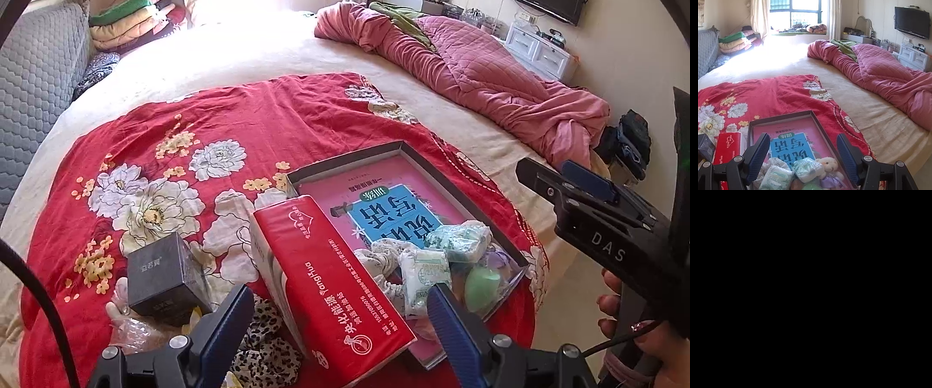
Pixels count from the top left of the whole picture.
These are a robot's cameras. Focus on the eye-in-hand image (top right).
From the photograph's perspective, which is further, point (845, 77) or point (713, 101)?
point (845, 77)

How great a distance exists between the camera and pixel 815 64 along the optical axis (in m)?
1.00

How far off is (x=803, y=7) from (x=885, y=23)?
239.9cm

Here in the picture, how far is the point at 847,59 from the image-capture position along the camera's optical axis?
85.9 cm

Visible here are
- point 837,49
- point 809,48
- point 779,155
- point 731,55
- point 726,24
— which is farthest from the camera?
point 726,24

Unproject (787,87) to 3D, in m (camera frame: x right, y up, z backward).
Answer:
(-0.142, 0.039, -0.601)

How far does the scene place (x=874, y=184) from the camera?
0.05 m

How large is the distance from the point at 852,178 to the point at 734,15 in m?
3.21

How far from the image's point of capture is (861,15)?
2550 millimetres

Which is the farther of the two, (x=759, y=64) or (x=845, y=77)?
(x=759, y=64)

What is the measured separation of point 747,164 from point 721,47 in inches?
83.85

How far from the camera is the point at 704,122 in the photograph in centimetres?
34.7

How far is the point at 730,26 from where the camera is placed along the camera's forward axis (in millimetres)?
1899

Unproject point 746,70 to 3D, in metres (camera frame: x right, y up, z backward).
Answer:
(-0.570, 0.217, -0.868)

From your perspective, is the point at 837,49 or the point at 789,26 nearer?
the point at 837,49

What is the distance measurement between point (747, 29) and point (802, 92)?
2.56 metres

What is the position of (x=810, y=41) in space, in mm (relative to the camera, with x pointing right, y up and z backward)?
(-98, 1405, -2864)

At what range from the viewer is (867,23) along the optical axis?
2.47 m

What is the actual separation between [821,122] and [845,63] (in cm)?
57.7

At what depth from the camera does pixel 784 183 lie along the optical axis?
18.3 cm

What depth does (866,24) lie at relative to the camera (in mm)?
2781

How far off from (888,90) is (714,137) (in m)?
0.81

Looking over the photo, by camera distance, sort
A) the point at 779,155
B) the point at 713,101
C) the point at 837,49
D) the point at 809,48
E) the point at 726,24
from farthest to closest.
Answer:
the point at 726,24, the point at 809,48, the point at 837,49, the point at 713,101, the point at 779,155
